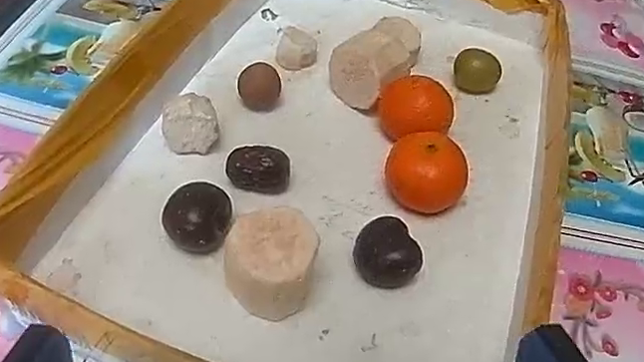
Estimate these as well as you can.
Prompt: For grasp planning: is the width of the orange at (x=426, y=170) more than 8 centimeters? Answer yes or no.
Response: no

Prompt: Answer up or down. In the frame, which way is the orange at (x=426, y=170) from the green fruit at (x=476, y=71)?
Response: down

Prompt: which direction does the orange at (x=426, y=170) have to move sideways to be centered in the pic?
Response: left

